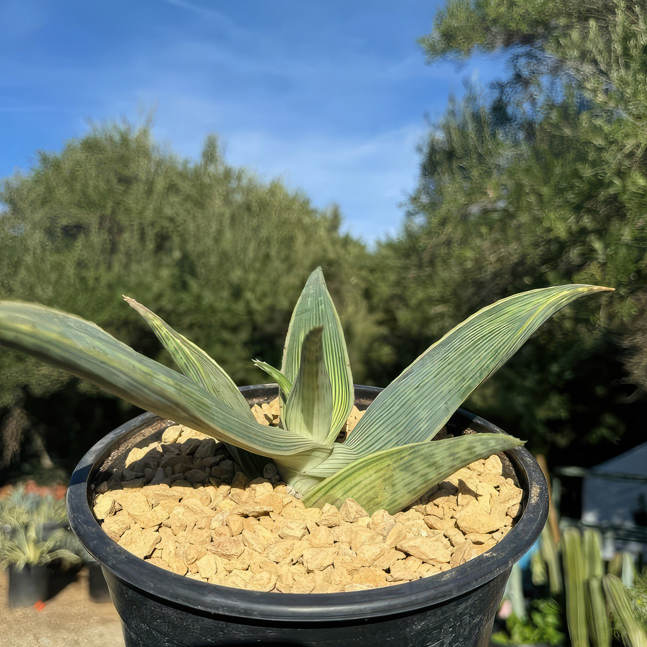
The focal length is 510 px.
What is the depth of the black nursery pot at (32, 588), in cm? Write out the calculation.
Edges: (26, 564), (26, 606)
Physical span ≈ 13.3 cm
Span in pixels = 606 - 564 = 42 px
Distance from the camera = focal length * physical span / span in pixels = 510 * 13.3 / 42 = 161.5 cm
